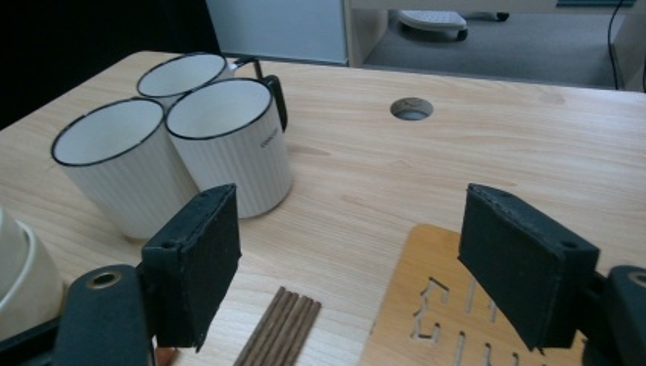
Okay, pixel (555, 48) versus pixel (415, 159): which one's closer to the camera?
Options: pixel (415, 159) | pixel (555, 48)

pixel (415, 159)

How much is the distance from pixel (425, 231) to pixel (415, 159)?
Options: 4.6 cm | 17.7 cm | 9.0 cm | 34.6 cm

9.0 cm

Pixel (121, 95) is it farther from camera than pixel (488, 151)?
Options: Yes | No

Yes

What's the range from the camera to pixel (425, 231)?
Options: 15.7 cm | 26.4 cm

26.4 cm

Let me know whether pixel (293, 86) is farther from the camera than 20 cm.
Options: No | Yes

Yes

Tell me how far into the scene pixel (86, 64) sits, measured from the camera.
Options: 453.3 cm | 132.9 cm | 245.4 cm

132.9 cm

